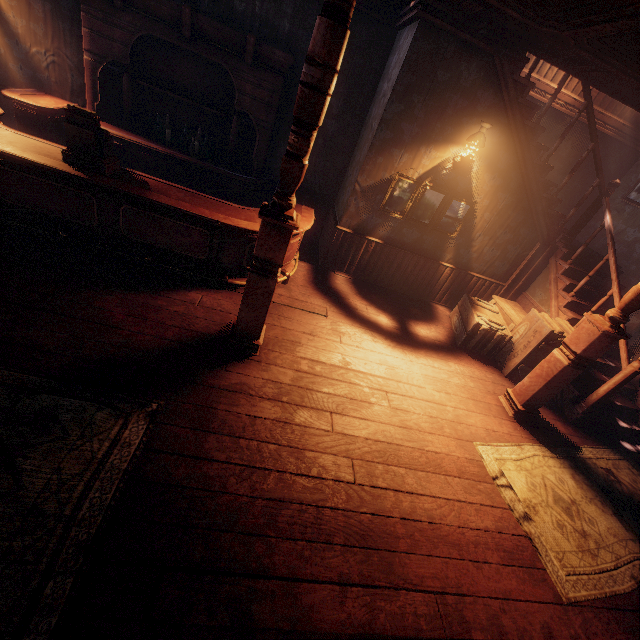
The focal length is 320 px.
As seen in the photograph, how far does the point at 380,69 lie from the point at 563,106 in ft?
11.1

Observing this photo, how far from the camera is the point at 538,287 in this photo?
6246 mm

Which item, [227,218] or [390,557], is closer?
[390,557]

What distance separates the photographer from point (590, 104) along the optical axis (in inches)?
183

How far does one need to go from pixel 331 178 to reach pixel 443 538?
6.07 metres

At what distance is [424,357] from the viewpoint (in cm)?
496

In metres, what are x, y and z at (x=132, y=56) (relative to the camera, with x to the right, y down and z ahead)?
(-2.97, -4.18, 5.07)

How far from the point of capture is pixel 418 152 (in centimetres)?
504

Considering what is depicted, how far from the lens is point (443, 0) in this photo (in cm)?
388

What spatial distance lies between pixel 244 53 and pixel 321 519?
6323mm

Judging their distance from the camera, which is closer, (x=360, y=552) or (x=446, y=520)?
(x=360, y=552)

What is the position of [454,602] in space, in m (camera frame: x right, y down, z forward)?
(1.03, 2.16, 2.45)

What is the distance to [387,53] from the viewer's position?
209 inches

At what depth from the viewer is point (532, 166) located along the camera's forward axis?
5.12 meters

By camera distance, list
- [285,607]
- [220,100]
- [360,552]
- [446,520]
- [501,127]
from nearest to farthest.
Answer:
[285,607], [360,552], [446,520], [501,127], [220,100]

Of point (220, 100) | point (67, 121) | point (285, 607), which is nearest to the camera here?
point (285, 607)

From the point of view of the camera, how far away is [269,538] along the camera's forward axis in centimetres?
236

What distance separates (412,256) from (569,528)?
14.5 ft

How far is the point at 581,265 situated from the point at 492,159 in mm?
2752

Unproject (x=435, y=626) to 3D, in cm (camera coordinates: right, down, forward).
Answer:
(82, 217, 226)

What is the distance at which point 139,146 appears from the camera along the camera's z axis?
5.35 m

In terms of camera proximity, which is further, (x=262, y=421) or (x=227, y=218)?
(x=227, y=218)

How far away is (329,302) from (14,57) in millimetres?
6571
